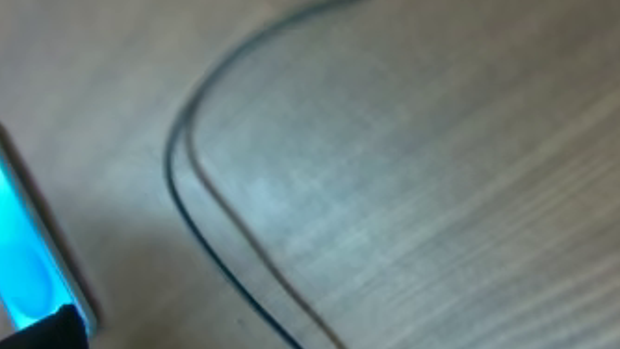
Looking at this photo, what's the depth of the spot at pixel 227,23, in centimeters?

~29.4 cm

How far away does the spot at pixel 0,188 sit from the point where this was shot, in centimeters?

~39.5 cm

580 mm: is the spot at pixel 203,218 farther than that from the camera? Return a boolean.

false

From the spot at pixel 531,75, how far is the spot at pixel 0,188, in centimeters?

~32.6 cm

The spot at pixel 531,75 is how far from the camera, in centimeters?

~22.8 cm

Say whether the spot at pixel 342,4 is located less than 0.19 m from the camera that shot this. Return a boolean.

false

